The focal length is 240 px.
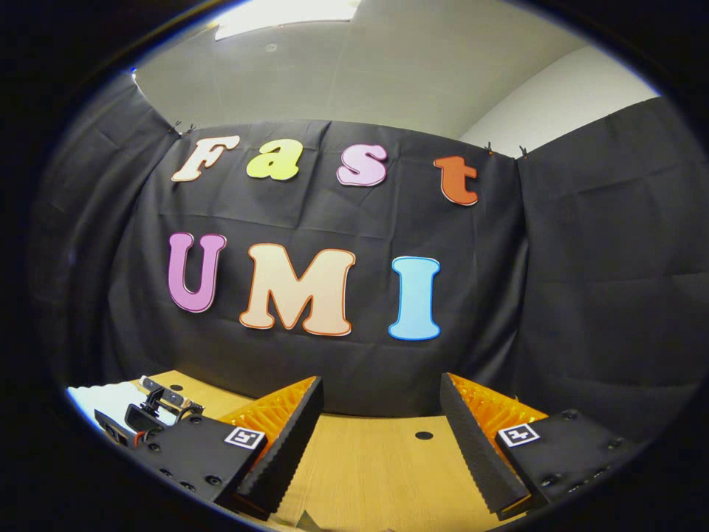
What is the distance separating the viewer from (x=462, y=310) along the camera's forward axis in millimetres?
718

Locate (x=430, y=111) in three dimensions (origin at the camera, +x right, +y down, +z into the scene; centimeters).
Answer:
(61.7, -159.3, 159.7)

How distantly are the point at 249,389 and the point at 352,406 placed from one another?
36.9 centimetres

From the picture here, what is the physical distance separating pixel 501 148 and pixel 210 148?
1.730m

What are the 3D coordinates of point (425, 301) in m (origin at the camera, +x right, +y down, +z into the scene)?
(0.229, 0.133, 0.733)

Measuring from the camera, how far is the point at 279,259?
73.9cm

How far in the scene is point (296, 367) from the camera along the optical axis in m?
0.684

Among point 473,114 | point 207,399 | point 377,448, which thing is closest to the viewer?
point 377,448

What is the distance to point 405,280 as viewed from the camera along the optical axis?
2.451ft

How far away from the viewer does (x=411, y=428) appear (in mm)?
592

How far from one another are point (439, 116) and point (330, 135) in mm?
1479

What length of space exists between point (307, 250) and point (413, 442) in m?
0.781

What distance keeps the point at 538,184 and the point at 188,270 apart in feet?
4.753

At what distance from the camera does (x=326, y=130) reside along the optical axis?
0.874m

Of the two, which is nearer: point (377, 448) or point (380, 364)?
point (377, 448)

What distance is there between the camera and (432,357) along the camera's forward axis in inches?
27.37

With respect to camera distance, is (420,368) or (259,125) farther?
(259,125)

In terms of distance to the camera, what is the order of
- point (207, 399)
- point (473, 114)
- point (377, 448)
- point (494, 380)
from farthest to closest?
point (473, 114)
point (494, 380)
point (207, 399)
point (377, 448)

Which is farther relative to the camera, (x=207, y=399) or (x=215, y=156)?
(x=215, y=156)

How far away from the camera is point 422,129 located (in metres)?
1.891

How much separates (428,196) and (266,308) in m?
0.721

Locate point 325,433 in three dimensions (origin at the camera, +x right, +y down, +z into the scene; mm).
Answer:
(-113, 582, 550)

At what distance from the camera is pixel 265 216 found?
772 millimetres
